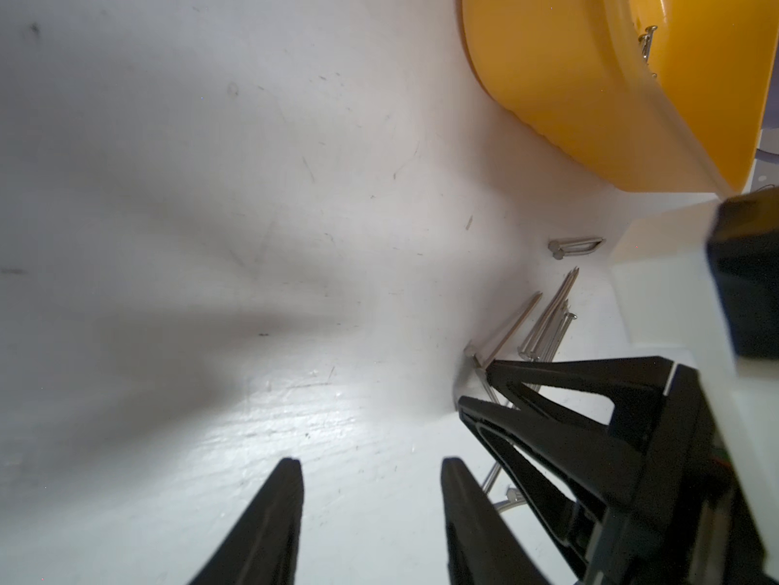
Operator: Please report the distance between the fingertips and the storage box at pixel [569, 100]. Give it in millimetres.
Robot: 153 mm
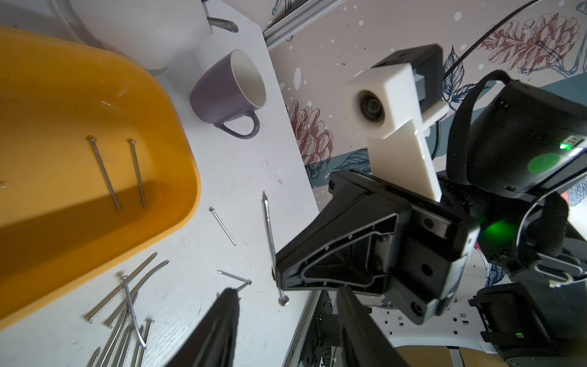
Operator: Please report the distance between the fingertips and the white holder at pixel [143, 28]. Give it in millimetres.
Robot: 258 mm
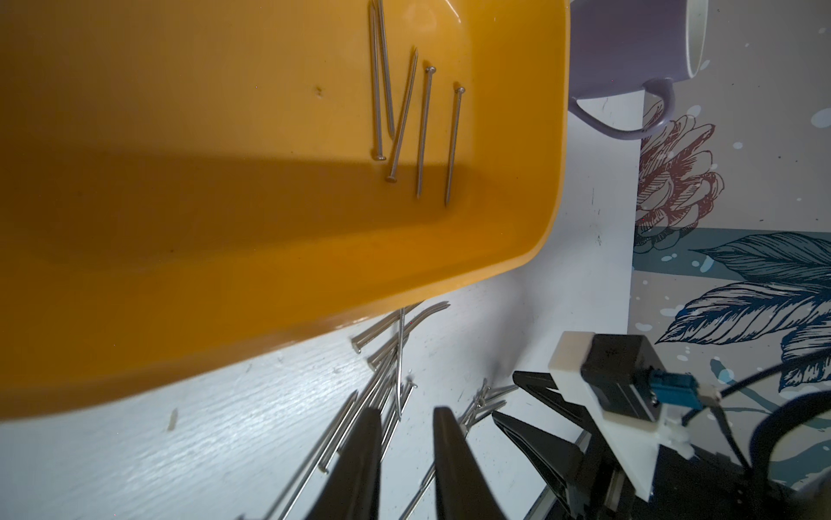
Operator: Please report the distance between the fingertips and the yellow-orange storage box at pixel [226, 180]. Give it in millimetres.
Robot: 109 mm
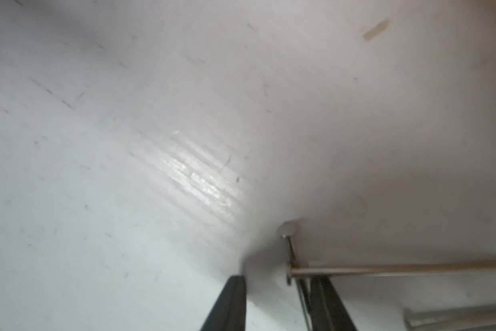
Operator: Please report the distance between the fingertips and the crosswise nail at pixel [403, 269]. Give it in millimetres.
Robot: 42 mm
